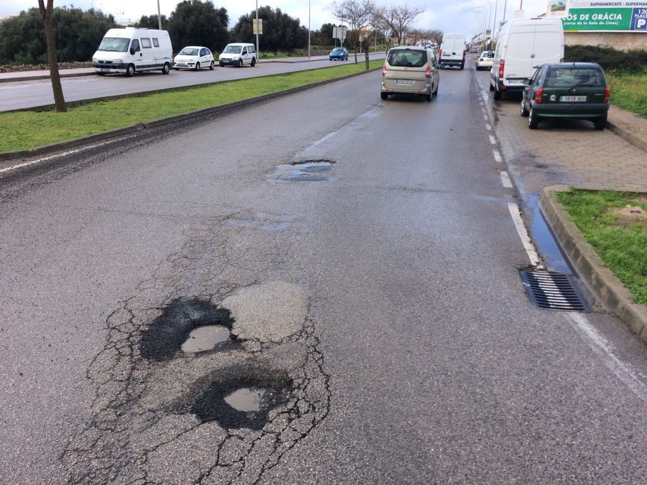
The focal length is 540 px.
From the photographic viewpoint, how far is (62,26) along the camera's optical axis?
5362 cm

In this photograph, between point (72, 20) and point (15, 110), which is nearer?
point (15, 110)

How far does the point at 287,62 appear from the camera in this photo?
56.8 meters

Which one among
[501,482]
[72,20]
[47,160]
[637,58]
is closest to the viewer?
[501,482]

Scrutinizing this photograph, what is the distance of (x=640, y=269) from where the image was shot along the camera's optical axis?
15.9 ft

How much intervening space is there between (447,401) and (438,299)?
4.72ft

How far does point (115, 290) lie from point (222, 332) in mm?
1175

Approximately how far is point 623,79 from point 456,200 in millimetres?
25561

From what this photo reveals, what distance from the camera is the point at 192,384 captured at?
10.9 ft

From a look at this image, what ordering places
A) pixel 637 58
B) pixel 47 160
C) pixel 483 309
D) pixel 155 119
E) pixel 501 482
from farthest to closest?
pixel 637 58, pixel 155 119, pixel 47 160, pixel 483 309, pixel 501 482

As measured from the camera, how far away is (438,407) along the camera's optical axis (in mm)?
3135

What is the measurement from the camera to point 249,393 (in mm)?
3250

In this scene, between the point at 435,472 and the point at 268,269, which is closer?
the point at 435,472

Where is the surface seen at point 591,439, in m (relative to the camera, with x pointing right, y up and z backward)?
(1.43, -1.05, -2.90)

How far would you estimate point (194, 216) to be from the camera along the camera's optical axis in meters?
6.52

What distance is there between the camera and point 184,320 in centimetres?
409

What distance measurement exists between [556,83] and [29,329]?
13.1 meters

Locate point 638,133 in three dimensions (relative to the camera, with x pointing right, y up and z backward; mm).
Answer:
(7342, 2541, -12680)

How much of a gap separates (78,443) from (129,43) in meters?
31.6

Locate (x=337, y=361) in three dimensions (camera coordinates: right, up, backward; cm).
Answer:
(9, -78, -357)

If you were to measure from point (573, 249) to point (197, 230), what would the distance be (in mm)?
4001

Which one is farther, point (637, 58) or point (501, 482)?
point (637, 58)

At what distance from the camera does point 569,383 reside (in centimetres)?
340
